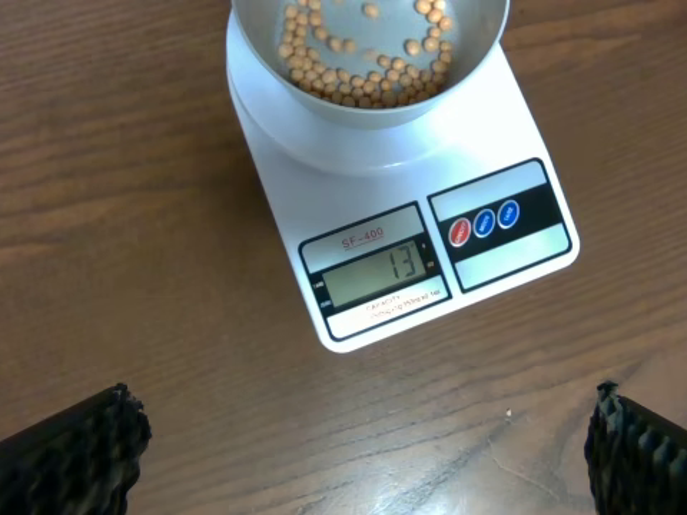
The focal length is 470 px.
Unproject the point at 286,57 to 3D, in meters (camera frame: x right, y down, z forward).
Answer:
(-0.027, -0.098, 0.229)

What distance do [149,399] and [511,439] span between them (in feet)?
0.643

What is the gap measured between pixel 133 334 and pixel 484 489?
20.7cm

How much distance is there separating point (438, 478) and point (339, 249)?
13.3 cm

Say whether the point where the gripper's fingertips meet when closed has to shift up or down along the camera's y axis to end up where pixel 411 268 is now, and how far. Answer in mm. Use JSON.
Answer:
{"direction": "up", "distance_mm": 28}

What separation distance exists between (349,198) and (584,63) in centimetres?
17.4

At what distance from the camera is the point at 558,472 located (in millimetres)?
244

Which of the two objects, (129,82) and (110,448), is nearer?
(110,448)

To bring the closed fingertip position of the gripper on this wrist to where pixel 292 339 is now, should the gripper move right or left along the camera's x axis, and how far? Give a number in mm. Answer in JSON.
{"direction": "left", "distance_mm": 32}

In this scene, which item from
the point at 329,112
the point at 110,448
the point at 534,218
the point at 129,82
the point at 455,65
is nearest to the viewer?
the point at 110,448

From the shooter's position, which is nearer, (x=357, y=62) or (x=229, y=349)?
(x=357, y=62)

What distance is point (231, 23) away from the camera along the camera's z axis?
0.240 meters

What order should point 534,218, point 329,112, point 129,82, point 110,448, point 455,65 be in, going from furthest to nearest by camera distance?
point 129,82 → point 534,218 → point 455,65 → point 329,112 → point 110,448

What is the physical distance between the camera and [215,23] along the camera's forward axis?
0.933ft

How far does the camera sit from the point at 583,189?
0.875ft

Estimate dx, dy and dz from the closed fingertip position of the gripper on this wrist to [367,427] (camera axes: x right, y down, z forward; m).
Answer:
(0.008, 0.057, 0.154)

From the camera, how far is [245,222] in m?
0.266

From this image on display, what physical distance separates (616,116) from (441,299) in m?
0.161

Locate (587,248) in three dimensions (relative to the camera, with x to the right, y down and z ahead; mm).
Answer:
(142, -5, 261)

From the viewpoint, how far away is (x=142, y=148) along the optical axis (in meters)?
0.273

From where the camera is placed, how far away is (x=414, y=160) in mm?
239

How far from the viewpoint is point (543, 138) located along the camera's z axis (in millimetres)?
271

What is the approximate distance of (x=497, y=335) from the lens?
0.837 feet

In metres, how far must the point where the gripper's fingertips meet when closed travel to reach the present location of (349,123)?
0.151

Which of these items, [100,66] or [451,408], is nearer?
[451,408]

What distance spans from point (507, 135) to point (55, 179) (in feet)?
0.835

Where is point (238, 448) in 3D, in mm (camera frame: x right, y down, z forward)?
(-55, 101, 248)
